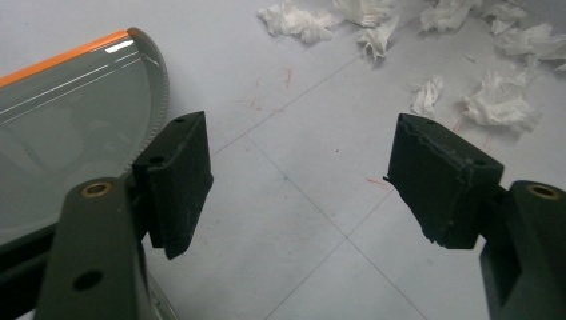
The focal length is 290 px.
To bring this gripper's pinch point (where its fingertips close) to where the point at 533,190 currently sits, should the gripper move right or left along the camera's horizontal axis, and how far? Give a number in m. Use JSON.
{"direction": "right", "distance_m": 0.058}

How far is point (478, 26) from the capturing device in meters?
0.266

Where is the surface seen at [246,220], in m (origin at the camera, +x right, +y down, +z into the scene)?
(-0.021, 0.035, 0.167)

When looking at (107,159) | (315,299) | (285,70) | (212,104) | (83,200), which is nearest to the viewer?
(83,200)

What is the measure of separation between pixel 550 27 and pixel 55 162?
394 mm

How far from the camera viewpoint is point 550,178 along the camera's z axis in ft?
0.632

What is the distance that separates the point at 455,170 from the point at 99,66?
238 mm

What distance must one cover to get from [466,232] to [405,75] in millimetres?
181

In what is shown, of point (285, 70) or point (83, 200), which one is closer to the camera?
point (83, 200)

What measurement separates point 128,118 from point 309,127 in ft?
0.402

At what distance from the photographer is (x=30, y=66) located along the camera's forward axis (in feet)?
0.688

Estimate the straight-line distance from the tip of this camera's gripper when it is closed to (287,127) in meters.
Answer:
0.095

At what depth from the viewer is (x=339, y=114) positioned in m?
0.209

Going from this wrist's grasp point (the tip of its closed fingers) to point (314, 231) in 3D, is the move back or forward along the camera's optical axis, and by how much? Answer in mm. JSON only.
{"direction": "forward", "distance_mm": 59}

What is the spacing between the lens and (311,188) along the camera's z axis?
0.180 meters

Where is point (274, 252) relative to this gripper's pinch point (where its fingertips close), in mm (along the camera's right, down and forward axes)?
(-10, 56, 52)

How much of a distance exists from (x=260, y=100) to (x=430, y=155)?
0.144 m

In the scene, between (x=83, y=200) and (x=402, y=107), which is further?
(x=402, y=107)

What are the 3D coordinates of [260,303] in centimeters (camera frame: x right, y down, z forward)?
(-1.1, 7.3, 14.7)

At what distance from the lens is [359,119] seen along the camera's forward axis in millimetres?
208

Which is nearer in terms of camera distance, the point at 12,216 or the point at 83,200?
the point at 83,200

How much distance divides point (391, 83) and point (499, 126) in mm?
84

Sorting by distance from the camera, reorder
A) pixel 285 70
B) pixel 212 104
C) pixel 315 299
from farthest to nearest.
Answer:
1. pixel 285 70
2. pixel 212 104
3. pixel 315 299

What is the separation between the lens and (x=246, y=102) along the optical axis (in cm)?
21.0

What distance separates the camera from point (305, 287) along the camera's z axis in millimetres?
152

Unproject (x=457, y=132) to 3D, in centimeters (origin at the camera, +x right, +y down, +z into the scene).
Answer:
(12.5, -2.0, 20.7)

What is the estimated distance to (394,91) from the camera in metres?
0.223
